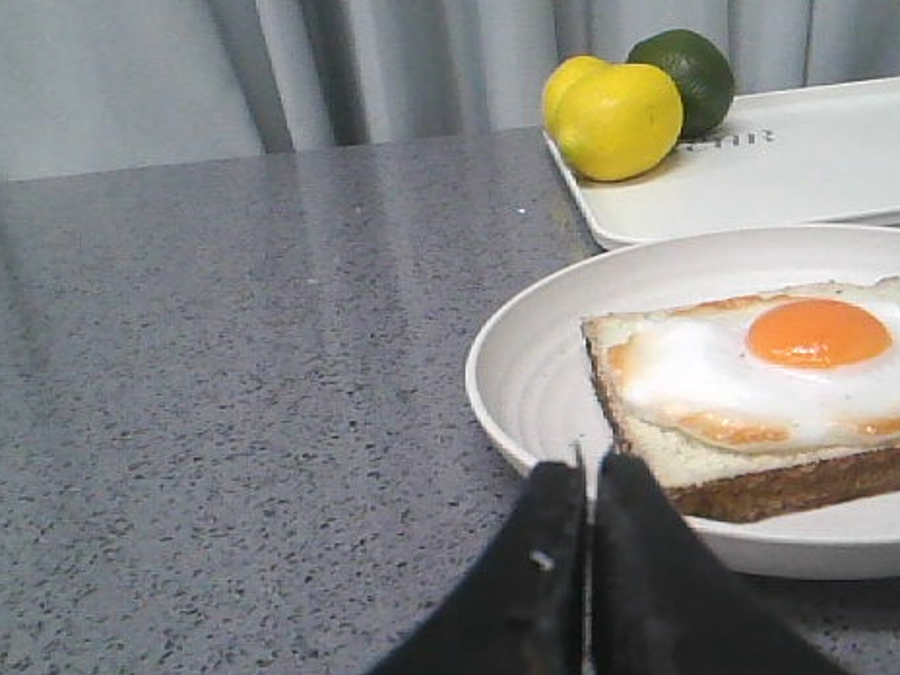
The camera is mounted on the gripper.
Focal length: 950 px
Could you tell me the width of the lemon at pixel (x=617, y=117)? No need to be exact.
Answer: About 3 in.
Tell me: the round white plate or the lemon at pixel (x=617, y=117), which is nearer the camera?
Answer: The round white plate.
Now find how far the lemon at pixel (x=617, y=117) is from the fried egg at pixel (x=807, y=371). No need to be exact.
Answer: About 11 in.
